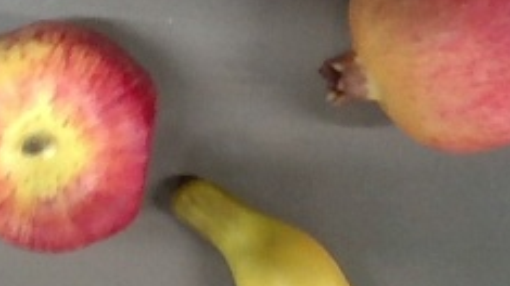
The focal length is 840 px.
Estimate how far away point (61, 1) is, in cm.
30.3
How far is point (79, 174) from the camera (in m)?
0.25
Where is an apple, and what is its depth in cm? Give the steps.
Position in the image: (48, 135)
Opposite edges: (32, 247), (67, 23)
Apparent size = √((67 - 32)² + (247 - 23)²) = 227 px
Real size ≈ 6.8 cm
Depth = focal length · real size / apparent size = 840 · 6.8 / 227 = 25.2 cm
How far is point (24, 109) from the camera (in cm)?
24.3
